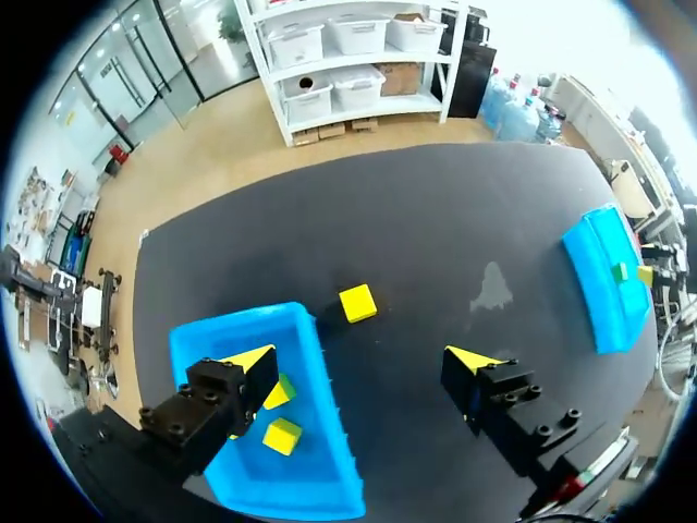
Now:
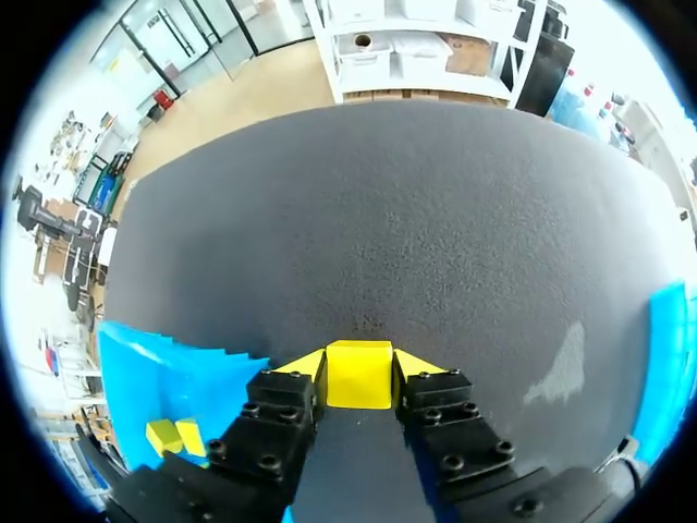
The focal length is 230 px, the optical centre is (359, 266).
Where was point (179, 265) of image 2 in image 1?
[228, 284]
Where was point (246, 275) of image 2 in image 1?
[289, 276]
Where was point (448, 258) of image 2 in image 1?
[400, 244]
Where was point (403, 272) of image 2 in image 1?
[379, 255]
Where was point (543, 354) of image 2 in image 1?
[472, 282]
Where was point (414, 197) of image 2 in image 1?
[376, 216]
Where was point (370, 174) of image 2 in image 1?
[350, 208]
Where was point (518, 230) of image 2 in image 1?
[438, 221]
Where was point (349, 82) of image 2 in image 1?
[296, 122]
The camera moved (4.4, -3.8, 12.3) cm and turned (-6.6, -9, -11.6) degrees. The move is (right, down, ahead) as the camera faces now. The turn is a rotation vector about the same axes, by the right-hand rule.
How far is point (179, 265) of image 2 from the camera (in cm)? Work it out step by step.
In image 1: (228, 284)
Lens distortion: too large to triangulate
Depth ~ 16.9 cm
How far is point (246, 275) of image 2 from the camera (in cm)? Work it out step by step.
In image 1: (289, 276)
Lens distortion: too large to triangulate
Depth ~ 15.5 cm
